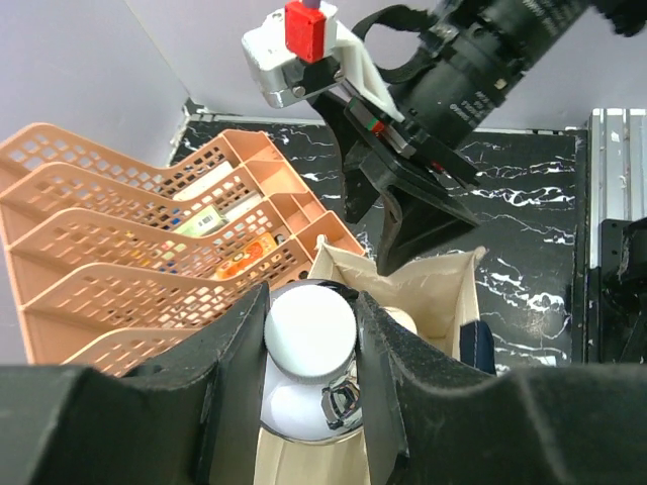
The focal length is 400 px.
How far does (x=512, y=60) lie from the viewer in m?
0.205

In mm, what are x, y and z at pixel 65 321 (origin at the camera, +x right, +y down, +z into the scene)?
(-264, 81, 413)

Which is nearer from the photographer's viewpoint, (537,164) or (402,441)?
(402,441)

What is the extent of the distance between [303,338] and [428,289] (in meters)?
0.250

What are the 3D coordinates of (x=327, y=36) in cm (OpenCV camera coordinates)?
(0.5, -9.0, 17.1)

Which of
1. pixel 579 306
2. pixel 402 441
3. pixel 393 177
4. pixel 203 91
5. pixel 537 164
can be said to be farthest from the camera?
pixel 203 91

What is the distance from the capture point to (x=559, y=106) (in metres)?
0.612

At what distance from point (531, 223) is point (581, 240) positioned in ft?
0.219

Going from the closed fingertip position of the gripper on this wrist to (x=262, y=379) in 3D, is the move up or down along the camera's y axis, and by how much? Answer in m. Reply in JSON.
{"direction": "down", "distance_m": 0.023}

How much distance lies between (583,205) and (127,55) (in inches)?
30.37

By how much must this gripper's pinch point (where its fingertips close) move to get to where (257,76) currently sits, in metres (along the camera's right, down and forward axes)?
(-0.026, -0.097, 0.034)

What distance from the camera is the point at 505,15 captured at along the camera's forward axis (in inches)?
7.60

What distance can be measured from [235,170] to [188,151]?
223 millimetres

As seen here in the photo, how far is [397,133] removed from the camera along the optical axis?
20.2 centimetres

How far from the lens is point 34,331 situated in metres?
0.368

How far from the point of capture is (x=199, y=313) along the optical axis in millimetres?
564

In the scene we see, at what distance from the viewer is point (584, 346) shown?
0.488 meters

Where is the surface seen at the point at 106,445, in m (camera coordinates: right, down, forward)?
(-0.022, 0.021, 0.041)

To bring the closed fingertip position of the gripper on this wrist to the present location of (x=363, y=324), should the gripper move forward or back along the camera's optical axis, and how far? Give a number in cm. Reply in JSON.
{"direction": "back", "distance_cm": 3.4}

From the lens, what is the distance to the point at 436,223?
0.843ft

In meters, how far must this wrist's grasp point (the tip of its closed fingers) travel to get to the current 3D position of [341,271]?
0.228

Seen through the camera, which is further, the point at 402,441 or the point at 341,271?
the point at 341,271

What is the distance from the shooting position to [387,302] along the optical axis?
37.8 centimetres

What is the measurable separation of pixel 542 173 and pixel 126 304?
1.973ft

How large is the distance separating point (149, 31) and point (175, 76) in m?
0.101

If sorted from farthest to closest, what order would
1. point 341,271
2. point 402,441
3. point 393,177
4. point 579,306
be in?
point 579,306
point 341,271
point 393,177
point 402,441

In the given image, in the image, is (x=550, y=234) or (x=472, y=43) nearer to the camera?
(x=472, y=43)
